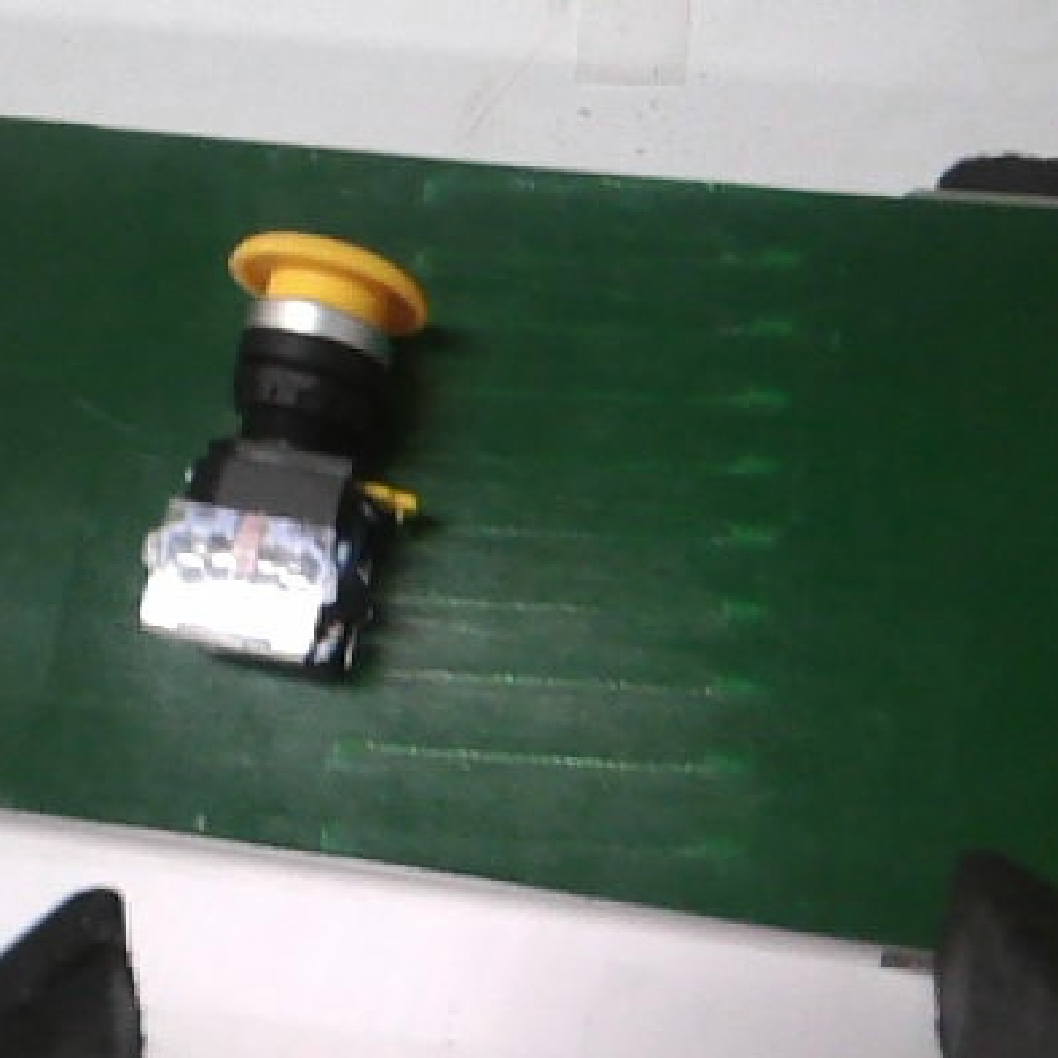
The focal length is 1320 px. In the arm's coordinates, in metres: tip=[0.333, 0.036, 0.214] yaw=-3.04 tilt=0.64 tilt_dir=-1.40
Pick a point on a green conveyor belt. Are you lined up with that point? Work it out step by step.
Green conveyor belt: at (876, 538)
Where the gripper would land if lowered straight down: (603, 989)
Gap right in the picture ≈ 0.058 m
Gap up in the picture ≈ 0.084 m
Picture right, in the arm's axes = (cos(yaw), sin(yaw)) = (cos(-3.04), sin(-3.04)) = (-0.995, -0.101)
Picture up, in the arm's axes = (-sin(yaw), cos(yaw)) = (0.101, -0.995)
Move = gap right × picture right + gap up × picture up = 0.058 × (-0.995, -0.101) + 0.084 × (0.101, -0.995) = (-0.049, -0.089) m
Target = tip + move = (0.333, 0.036) + (-0.049, -0.089) = (0.284, -0.053) m
Length of the move = √((-0.049)² + (-0.089)²) = 0.102 m
Lined up (within 0.02 m)? 0.102 ≥ 0.02, so no
